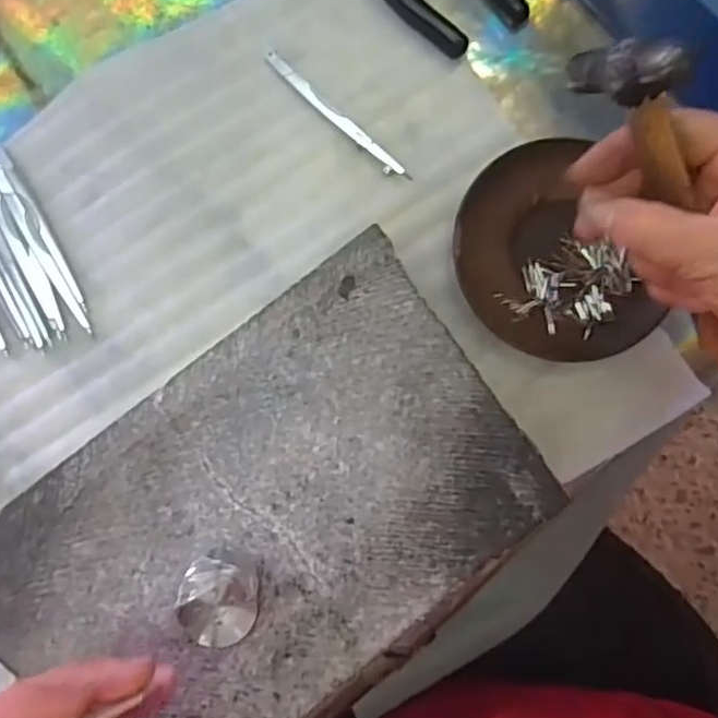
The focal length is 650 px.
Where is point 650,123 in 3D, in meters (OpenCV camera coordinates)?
(0.114, -0.096, 0.262)

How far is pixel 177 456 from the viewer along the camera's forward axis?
0.953ft

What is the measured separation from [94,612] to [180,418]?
91 millimetres

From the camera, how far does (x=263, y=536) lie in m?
0.294

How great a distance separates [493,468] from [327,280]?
0.367 feet

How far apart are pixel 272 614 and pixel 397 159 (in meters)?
0.237

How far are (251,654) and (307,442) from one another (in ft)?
0.307

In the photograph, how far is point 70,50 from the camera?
0.339m

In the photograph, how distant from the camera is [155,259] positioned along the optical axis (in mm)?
343

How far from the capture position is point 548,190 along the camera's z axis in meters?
0.356

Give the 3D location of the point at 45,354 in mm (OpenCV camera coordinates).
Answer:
(-171, -5, 337)

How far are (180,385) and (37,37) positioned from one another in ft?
0.737

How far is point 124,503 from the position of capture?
0.288m

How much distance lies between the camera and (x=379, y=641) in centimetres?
29.9

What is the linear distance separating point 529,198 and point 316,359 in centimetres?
15.4

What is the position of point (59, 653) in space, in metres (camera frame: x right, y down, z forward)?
(-0.132, 0.125, 0.285)

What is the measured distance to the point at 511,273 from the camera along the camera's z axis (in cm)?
35.7

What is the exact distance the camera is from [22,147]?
1.095ft
